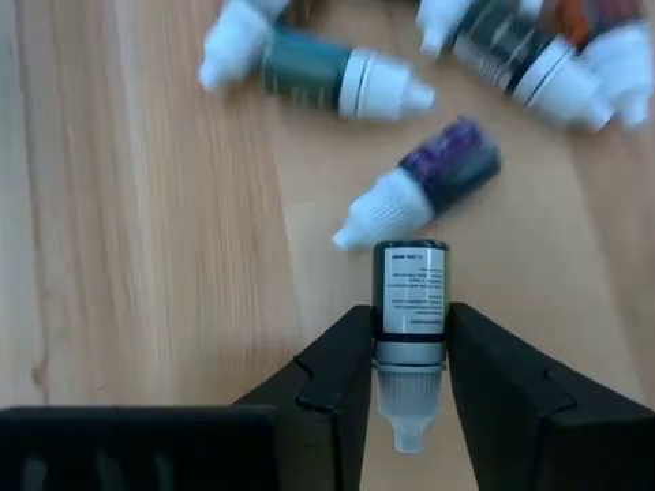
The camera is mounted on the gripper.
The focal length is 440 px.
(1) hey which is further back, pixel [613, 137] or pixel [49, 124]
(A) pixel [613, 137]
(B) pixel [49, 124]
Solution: (B) pixel [49, 124]
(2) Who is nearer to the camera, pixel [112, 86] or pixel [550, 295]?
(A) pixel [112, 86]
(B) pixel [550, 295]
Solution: (B) pixel [550, 295]
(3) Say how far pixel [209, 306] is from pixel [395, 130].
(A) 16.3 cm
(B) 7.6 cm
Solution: (B) 7.6 cm
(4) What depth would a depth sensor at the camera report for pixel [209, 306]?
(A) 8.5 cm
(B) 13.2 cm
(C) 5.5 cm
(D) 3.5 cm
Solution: (B) 13.2 cm
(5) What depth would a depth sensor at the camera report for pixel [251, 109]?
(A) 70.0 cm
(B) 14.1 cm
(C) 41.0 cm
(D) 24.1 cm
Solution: (B) 14.1 cm
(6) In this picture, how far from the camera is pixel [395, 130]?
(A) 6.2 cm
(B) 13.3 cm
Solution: (B) 13.3 cm
